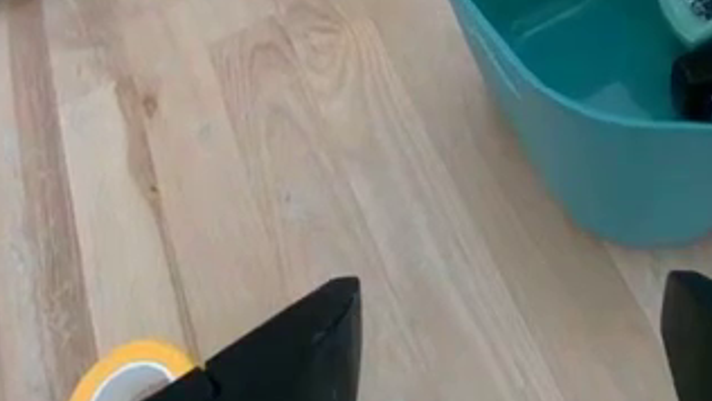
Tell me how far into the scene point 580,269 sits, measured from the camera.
About 31.9 centimeters.
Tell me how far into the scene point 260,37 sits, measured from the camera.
About 43.4 centimeters.
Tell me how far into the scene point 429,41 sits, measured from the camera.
About 40.0 centimeters.
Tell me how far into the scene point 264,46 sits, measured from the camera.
About 42.9 centimeters.
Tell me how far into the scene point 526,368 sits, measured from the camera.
About 30.6 centimeters.
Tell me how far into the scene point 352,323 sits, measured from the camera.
About 9.8 centimeters.
